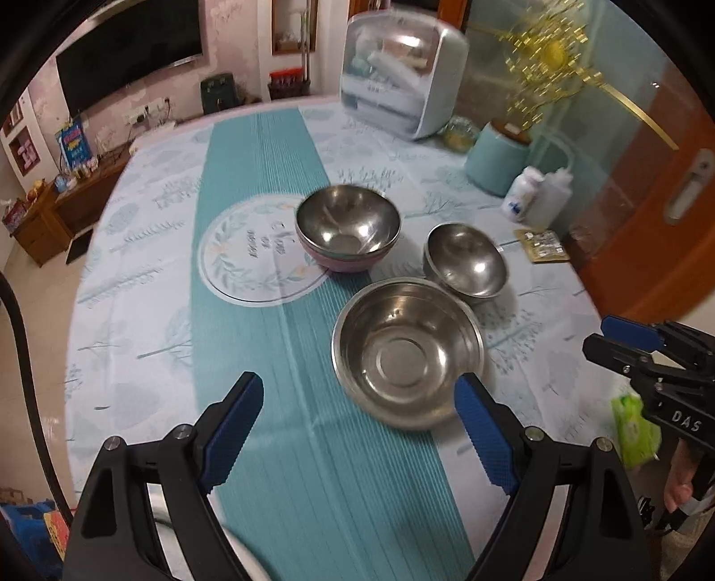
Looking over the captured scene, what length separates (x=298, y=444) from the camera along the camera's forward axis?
0.232 meters

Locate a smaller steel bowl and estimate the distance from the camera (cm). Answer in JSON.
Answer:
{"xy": [467, 266], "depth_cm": 31.6}

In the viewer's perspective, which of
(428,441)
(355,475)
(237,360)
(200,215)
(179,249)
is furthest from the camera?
(200,215)

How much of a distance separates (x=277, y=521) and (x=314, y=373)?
159 millimetres

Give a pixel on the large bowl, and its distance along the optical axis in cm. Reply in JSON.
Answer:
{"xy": [409, 351], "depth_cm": 28.8}

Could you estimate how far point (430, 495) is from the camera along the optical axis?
0.214 m

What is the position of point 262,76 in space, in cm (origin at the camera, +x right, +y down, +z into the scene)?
(-59.8, -144.9, 123.0)

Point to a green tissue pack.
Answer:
(632,427)

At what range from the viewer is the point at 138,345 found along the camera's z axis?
0.256 m

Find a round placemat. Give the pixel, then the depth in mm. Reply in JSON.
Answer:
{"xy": [254, 254], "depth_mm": 333}

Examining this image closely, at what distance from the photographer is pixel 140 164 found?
0.442 m

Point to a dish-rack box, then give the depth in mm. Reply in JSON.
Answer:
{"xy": [400, 73], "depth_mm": 405}

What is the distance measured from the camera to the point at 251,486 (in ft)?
0.672

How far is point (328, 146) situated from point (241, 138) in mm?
205

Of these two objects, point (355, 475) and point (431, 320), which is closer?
point (355, 475)

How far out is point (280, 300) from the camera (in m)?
0.305

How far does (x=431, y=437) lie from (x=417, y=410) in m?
0.038

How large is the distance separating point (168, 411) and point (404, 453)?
0.819 feet

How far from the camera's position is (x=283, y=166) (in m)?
0.431

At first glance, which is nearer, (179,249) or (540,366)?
(540,366)

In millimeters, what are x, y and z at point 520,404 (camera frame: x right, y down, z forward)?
(193, 119, 264)

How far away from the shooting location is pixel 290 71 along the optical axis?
1.105 meters
